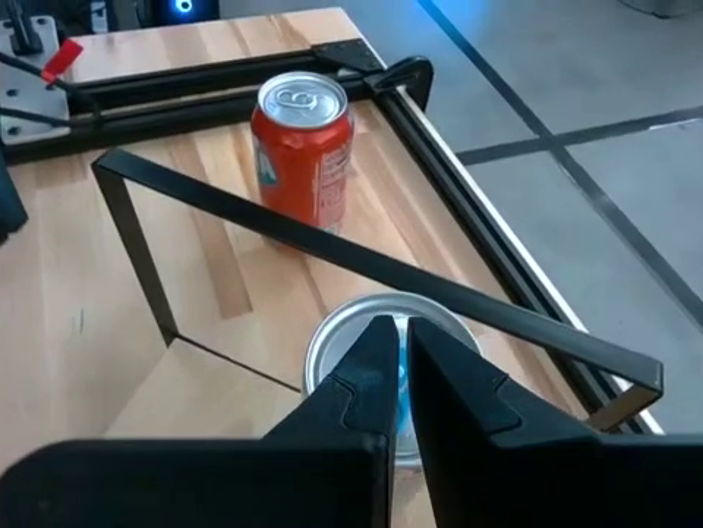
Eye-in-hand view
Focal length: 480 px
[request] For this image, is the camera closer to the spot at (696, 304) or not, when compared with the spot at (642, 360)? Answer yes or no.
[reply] no
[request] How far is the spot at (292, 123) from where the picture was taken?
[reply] approx. 0.29 m
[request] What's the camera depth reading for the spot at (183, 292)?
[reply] approx. 0.35 m
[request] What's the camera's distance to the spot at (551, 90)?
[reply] approx. 2.07 m
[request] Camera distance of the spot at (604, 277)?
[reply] approx. 1.47 m
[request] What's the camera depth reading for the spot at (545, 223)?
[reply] approx. 1.58 m
